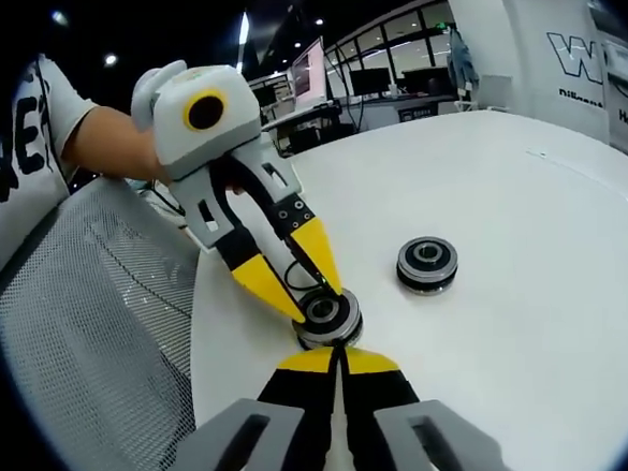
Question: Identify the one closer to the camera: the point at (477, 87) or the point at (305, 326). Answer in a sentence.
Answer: The point at (305, 326) is in front.

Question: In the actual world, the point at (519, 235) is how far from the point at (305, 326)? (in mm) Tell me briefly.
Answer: About 189 millimeters apart.

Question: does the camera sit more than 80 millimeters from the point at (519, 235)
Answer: Yes.

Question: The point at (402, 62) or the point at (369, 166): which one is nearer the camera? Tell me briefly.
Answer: The point at (369, 166), it seems.

